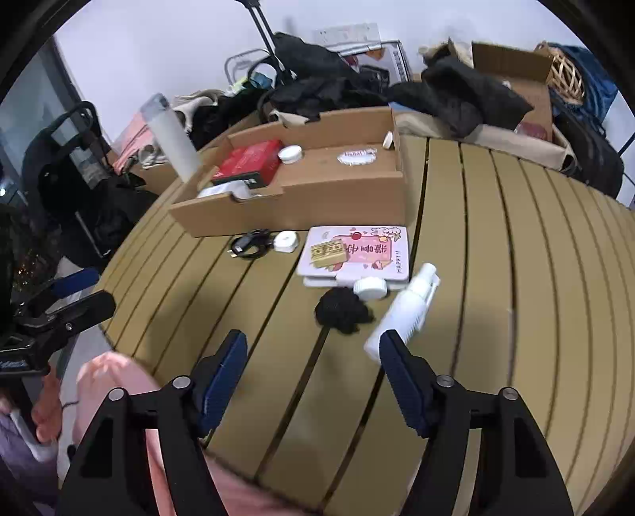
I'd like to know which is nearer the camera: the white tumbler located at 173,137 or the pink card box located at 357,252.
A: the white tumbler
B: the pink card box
B
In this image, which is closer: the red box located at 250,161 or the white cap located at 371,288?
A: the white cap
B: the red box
A
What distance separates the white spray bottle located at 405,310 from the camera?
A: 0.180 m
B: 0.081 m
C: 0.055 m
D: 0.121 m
A
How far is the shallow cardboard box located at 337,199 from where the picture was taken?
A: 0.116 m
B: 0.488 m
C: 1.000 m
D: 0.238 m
D
